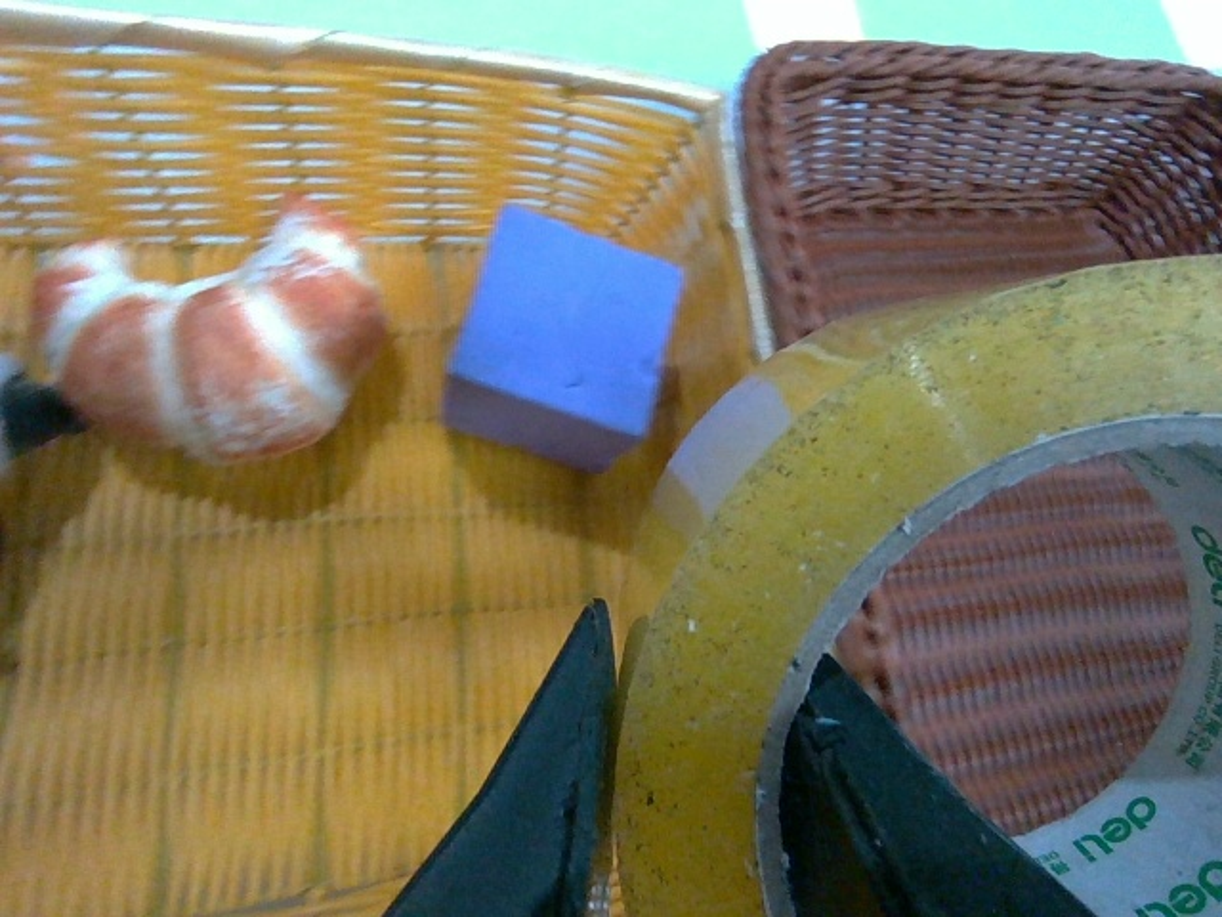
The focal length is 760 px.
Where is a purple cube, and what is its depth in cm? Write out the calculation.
Pixel: (564, 333)
Endpoints: (531, 450), (602, 236)
Apparent size = sqrt((602 - 531)^2 + (450 - 236)^2) = 225 px
True size: about 7.3 cm
Depth = focal length * true size / apparent size = 760 * 7.3 / 225 = 24.7 cm
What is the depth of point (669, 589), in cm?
7.5
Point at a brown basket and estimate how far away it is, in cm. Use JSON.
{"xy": [953, 134], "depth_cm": 31.9}
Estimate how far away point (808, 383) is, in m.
0.079
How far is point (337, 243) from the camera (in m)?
0.236
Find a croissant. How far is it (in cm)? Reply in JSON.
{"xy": [201, 352], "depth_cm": 21.0}
